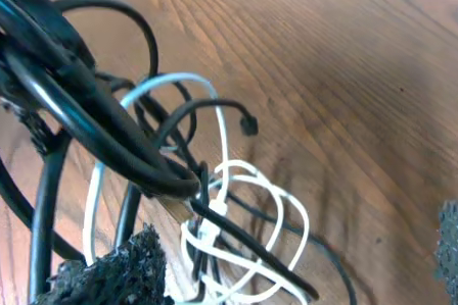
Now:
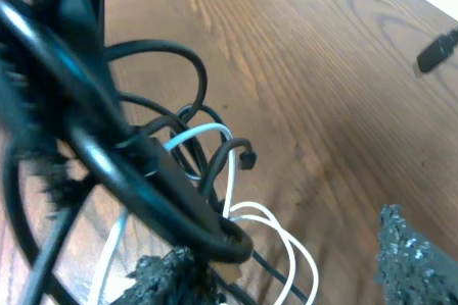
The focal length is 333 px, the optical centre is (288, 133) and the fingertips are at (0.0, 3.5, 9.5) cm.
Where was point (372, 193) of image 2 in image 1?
[355, 130]
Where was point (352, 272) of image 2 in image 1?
[343, 210]
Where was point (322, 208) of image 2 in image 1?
[307, 157]
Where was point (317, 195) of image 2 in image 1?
[299, 145]
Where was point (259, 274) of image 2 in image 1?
[249, 223]
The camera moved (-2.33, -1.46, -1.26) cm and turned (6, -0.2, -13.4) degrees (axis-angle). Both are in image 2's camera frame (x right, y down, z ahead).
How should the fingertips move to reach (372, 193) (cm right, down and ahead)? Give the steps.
Match in image 1: (355, 130)
Lens distortion: small
Corrected for the turn = (355, 130) rotated by (-6, 0.2, 13.4) degrees = (351, 181)
Disparity in x = 351 - 372 = -21 px
Pixels from centre = 351 - 288 = 63 px
Depth = (focal length * move right - pixels from centre * move ahead) / disparity = (333 * (-2.33) - 63 * (-1.26)) / (-21) = (-775.89 - (-79.38)) / (-21) = -696.51 / (-21) = 33.2 cm
Right of the camera = (x - centre x) * depth / focal length = (372 - 288) * 33.2 / 333 = 8.4 cm
Down from the camera = (y - centre y) * depth / focal length = (193 - 133) * 33.2 / 333 = 6.0 cm
From the fingertips = (right, down, depth) - fingertips = (8.4, 6.0, 33.2) - (0.0, 3.5, 9.5) = (8.4, 2.5, 23.7) cm
Between the fingers? no
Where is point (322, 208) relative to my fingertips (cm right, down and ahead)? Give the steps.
Match in image 1: (307, 157)
Lens distortion: small
Corrected for the turn = (307, 157) rotated by (-6, 0.2, 13.4) degrees = (298, 196)
Disparity in x = 298 - 322 = -24 px
Pixels from centre = 298 - 288 = 10 px
Depth = (focal length * move right - pixels from centre * move ahead) / disparity = (333 * (-2.33) - 10 * (-1.26)) / (-24) = (-775.89 - (-12.6)) / (-24) = -763.29 / (-24) = 31.8 cm
Right of the camera = (x - centre x) * depth / focal length = (322 - 288) * 31.8 / 333 = 3.2 cm
Down from the camera = (y - centre y) * depth / focal length = (208 - 133) * 31.8 / 333 = 7.2 cm
From the fingertips = (right, down, depth) - fingertips = (3.2, 7.2, 31.8) - (0.0, 3.5, 9.5) = (3.2, 3.7, 22.3) cm
Between the fingers? no
